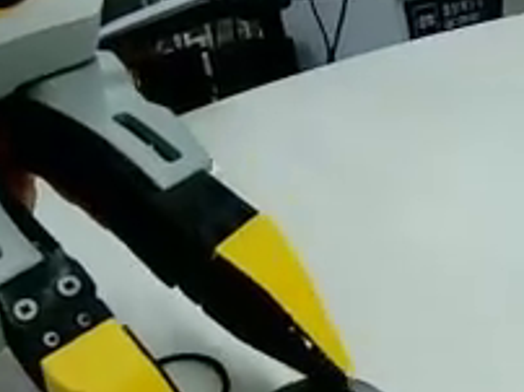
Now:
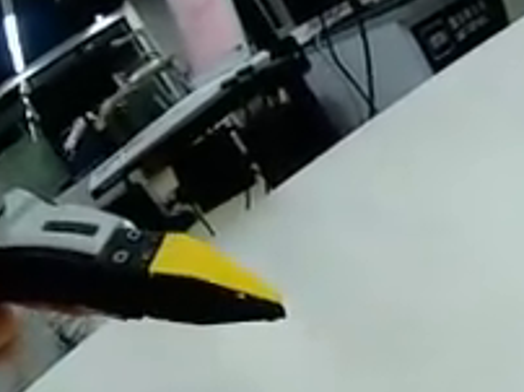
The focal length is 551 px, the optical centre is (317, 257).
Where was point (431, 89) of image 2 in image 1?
[405, 53]
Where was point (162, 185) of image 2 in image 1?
hidden
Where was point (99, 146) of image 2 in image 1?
hidden
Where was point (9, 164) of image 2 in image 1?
out of view
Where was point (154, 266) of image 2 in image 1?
moved
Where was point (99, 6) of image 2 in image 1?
out of view
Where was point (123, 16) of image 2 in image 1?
out of view
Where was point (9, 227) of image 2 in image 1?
moved
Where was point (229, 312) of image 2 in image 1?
moved
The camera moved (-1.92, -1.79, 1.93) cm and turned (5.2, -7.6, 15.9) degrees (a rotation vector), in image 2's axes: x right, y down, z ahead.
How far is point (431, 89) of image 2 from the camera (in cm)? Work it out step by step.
In image 1: (405, 53)
Lens distortion: too large to triangulate
Estimated depth ≈ 56.6 cm
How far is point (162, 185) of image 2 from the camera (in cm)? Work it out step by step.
In image 1: hidden, so can't triangulate
Estimated depth ≈ 373.8 cm
